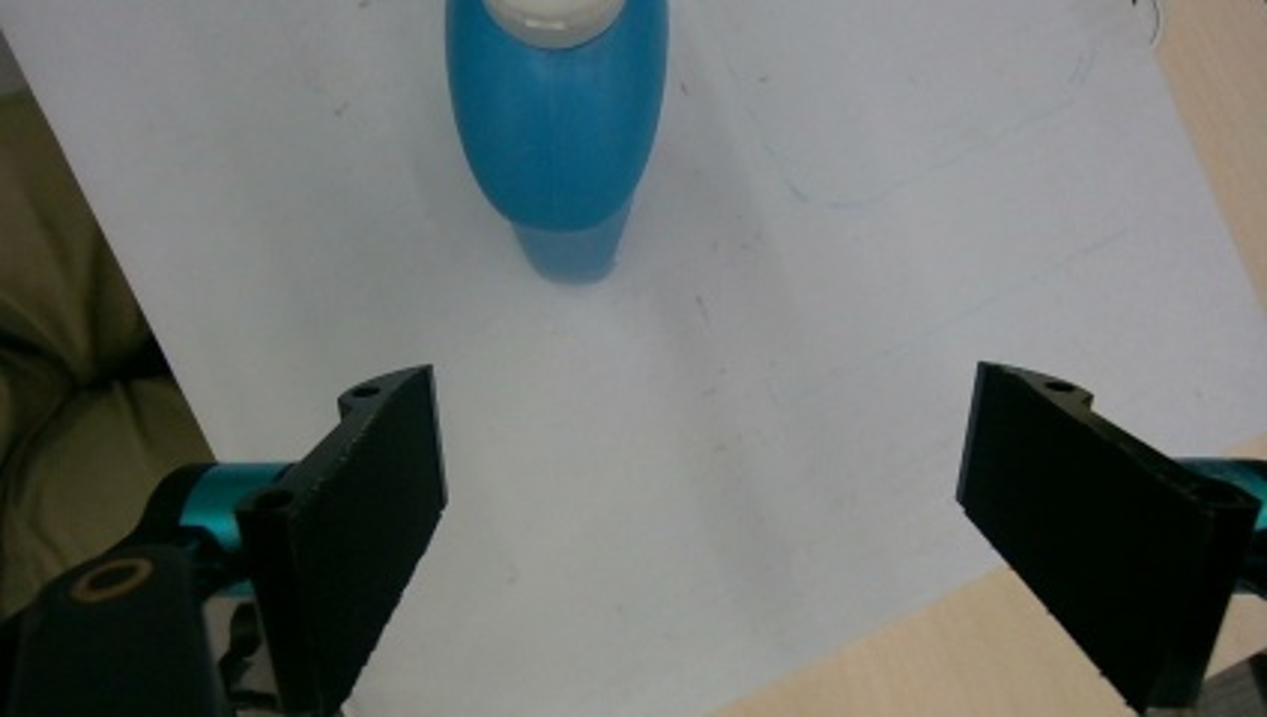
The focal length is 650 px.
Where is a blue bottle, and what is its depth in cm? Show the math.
Position in the image: (560, 126)
Edge pixels: (461, 141), (652, 141)
Apparent span = 652 - 461 = 191 px
True span: about 4.6 cm
Depth = focal length * true span / apparent span = 650 * 4.6 / 191 = 15.7 cm
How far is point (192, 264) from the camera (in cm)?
30.1
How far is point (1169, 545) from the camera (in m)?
0.065
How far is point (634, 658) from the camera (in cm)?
31.4
